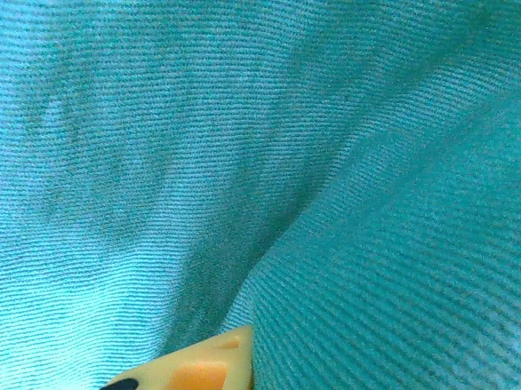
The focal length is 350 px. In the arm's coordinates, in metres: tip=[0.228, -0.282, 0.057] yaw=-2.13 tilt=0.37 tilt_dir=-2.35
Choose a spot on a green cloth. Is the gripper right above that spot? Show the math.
Green cloth: at (353, 178)
Where the gripper would land: (241, 261)
Gap right in the picture ≈ 0.034 m
Gap up in the picture ≈ 0.032 m
Picture right, in the arm's axes = (cos(yaw), sin(yaw)) = (cos(-2.13), sin(-2.13)) = (-0.531, -0.848)
Picture up, in the arm's axes = (-sin(yaw), cos(yaw)) = (0.848, -0.531)
Move = gap right × picture right + gap up × picture up = 0.034 × (-0.531, -0.848) + 0.032 × (0.848, -0.531) = (0.009, -0.046) m
New position = tip + move = (0.228, -0.282) + (0.009, -0.046) = (0.237, -0.328) m
Distance to move = √(0.009² + (-0.046)²) = 0.047 m
Lined up (within 0.02 m)? 0.047 ≥ 0.02, so no
